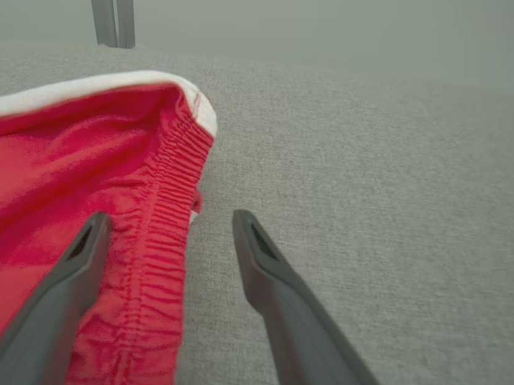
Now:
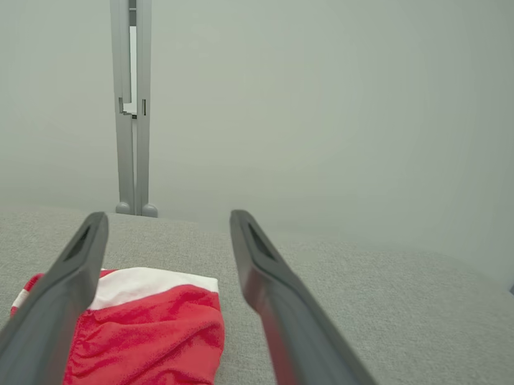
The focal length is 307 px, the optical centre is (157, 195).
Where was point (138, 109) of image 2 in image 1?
out of view
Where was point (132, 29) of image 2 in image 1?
out of view
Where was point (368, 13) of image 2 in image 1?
out of view
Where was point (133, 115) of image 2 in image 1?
out of view
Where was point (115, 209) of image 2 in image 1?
[93, 56]
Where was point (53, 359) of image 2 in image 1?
on the gripper
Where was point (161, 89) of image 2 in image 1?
out of view
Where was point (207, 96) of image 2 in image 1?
out of view
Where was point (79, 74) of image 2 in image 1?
out of view
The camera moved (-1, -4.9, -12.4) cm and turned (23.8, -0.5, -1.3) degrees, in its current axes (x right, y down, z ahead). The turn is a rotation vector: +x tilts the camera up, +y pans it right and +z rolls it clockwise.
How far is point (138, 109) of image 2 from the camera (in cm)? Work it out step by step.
In image 1: out of view, so can't triangulate
Estimated depth ~ 69.8 cm
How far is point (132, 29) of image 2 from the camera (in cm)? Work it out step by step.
In image 1: out of view, so can't triangulate
Estimated depth ~ 63.9 cm
